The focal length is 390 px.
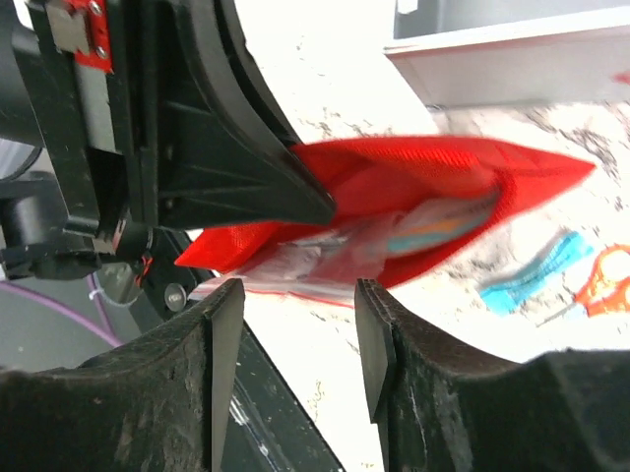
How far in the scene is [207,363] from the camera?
3.79 inches

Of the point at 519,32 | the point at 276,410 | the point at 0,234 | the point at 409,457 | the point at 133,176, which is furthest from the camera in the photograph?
the point at 276,410

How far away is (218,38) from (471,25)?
23.7 cm

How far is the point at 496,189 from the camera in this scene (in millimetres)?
138

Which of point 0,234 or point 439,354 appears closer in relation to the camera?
point 439,354

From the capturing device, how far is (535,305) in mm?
266

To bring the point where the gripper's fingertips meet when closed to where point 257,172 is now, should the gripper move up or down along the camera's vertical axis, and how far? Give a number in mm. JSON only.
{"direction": "up", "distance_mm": 43}

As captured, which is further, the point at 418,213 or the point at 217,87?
the point at 418,213

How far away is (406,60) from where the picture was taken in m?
0.192

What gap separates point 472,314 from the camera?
28.4 cm

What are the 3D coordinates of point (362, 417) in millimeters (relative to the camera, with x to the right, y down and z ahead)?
(39, 153, 328)

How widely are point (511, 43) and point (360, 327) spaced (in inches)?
5.45

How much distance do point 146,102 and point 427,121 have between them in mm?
236

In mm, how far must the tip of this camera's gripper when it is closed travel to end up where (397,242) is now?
58

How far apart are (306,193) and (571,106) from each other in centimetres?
20.4

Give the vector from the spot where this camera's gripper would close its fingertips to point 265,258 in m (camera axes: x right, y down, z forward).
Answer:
(-0.021, -0.007, 0.060)

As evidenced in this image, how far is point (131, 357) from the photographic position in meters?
0.075

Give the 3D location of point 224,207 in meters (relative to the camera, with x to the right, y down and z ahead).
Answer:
(-0.040, -0.013, 0.167)

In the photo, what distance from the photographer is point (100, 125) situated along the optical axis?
102 mm

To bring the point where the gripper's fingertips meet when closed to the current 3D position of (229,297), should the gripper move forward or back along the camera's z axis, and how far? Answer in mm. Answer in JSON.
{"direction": "back", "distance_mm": 26}

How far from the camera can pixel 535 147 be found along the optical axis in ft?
0.858

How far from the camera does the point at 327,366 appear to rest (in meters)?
0.340

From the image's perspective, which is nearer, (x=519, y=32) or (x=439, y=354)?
(x=439, y=354)

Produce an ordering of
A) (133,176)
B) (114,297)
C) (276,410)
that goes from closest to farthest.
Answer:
(133,176) → (276,410) → (114,297)

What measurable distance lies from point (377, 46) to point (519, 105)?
11.8 centimetres

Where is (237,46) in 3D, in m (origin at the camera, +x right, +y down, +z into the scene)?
(-0.026, -0.063, 0.127)

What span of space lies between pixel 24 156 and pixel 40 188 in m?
0.301
